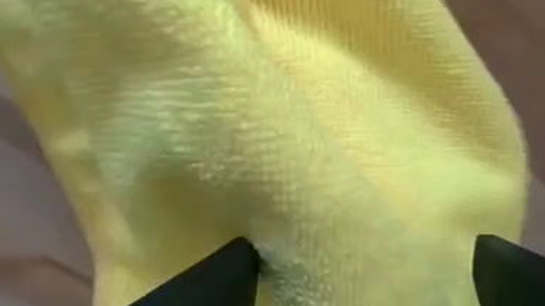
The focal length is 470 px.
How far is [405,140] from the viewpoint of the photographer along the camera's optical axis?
12.3cm

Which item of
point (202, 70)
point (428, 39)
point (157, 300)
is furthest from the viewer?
point (428, 39)

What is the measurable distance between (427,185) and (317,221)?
39 millimetres

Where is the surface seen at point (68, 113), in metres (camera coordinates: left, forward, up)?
(0.052, 0.128, 0.010)

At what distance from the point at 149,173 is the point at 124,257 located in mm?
42

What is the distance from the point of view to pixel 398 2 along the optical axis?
4.54 inches

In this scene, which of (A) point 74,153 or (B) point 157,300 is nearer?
(B) point 157,300

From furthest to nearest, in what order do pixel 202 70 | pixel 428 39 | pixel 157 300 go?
pixel 428 39 → pixel 202 70 → pixel 157 300

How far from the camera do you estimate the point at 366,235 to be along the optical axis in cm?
10.0

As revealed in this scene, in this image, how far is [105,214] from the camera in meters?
0.137

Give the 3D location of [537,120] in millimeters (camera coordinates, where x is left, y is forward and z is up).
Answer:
(-83, 139, 10)

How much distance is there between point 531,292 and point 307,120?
0.055 meters

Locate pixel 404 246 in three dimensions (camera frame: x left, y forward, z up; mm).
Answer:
(-30, 104, -21)

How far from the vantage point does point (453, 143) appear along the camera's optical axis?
125 mm

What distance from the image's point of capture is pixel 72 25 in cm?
10.1

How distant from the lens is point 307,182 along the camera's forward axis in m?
0.097

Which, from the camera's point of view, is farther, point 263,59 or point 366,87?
point 366,87

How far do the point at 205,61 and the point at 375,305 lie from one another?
0.207 ft

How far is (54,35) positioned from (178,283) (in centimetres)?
6.1

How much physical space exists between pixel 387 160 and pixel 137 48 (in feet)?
0.212

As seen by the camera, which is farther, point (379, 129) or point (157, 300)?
point (379, 129)

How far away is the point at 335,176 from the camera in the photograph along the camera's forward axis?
0.099m

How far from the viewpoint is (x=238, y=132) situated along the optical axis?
3.75 inches
